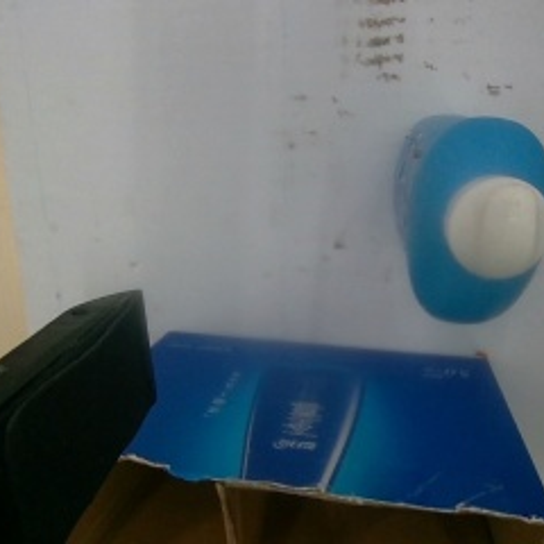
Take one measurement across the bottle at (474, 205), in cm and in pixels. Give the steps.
Actual size ≈ 7.6 cm
Opposite edges: (474, 119), (474, 320)
Apparent size = 320 − 119 = 201 px
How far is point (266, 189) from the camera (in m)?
0.347
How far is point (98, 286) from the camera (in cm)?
37.8
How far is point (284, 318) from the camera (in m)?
0.373
